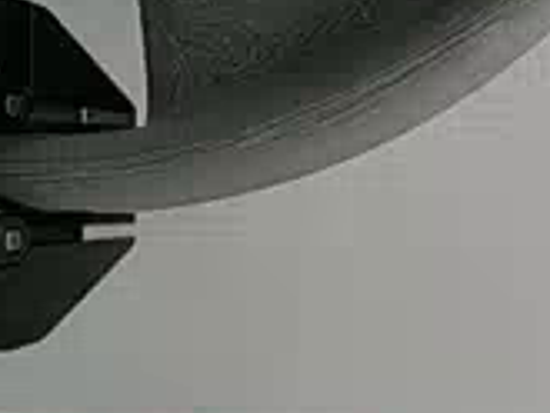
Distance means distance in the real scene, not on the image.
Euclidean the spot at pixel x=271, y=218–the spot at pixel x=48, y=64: 10 in.
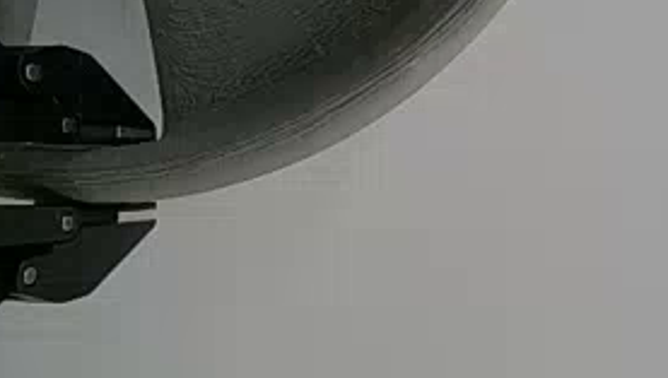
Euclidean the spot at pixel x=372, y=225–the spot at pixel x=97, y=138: 5 in.
